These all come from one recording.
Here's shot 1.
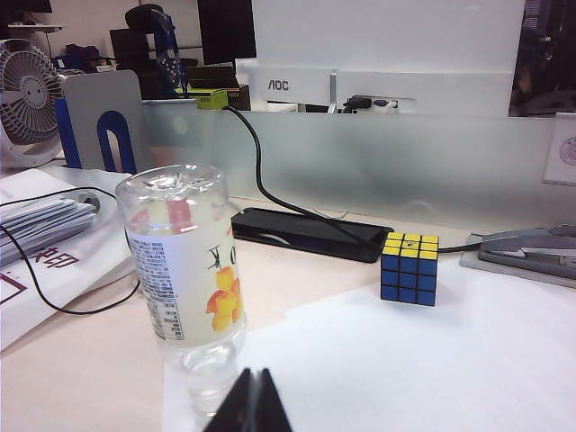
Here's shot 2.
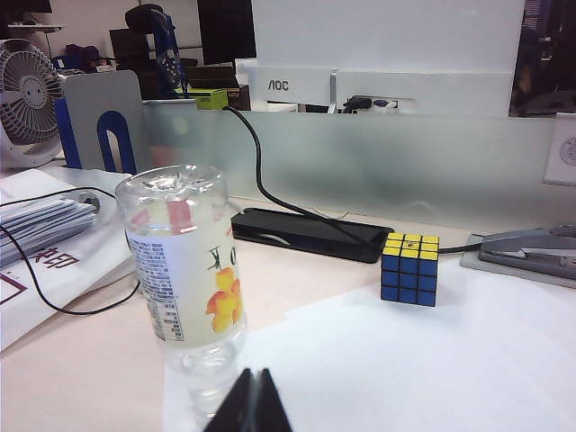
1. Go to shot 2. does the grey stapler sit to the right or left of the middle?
right
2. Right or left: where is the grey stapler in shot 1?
right
